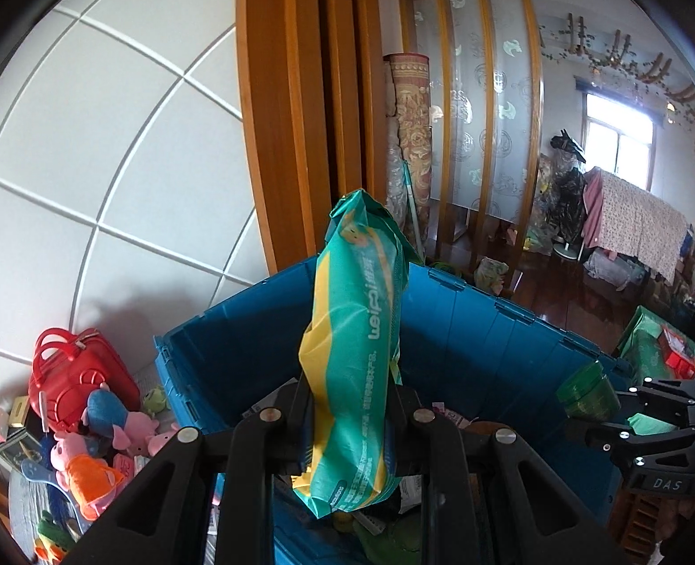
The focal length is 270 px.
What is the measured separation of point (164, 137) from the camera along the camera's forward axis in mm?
501

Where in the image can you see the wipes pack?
(356, 349)

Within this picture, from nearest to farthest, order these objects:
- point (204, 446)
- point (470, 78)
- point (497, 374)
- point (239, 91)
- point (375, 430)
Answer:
point (204, 446)
point (375, 430)
point (497, 374)
point (239, 91)
point (470, 78)

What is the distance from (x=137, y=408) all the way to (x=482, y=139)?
64.79 inches

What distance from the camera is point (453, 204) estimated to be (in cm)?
135.8

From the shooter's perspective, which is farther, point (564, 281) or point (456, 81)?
point (564, 281)

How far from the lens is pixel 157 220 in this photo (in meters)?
0.57

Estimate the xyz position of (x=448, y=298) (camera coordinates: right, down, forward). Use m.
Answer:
(0.162, 0.025, 0.418)

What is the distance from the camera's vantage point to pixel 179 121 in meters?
0.51

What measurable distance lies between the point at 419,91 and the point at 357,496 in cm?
120.9

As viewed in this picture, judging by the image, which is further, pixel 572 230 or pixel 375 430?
pixel 572 230

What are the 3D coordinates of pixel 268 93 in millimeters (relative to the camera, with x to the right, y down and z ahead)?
(-198, -484, 556)

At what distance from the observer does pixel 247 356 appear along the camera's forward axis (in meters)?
0.45

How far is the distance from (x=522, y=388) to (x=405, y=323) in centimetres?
25.0

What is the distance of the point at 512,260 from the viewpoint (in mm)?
1262

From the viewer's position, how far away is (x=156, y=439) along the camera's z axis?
39.1 centimetres

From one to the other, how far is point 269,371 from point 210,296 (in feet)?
1.35

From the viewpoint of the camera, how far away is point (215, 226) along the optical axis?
71.6 cm
